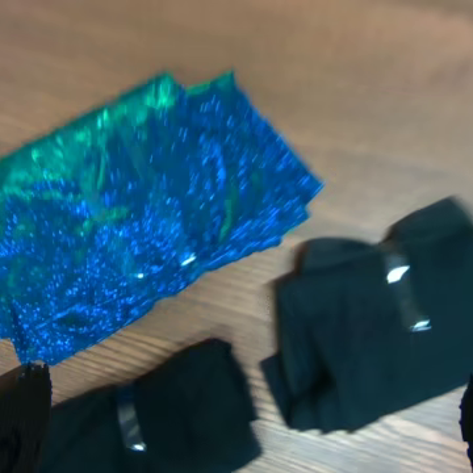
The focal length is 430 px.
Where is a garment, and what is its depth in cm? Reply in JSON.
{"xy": [355, 367], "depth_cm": 31.1}
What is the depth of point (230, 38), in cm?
41.2
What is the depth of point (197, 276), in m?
0.354
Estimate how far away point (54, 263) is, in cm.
34.3
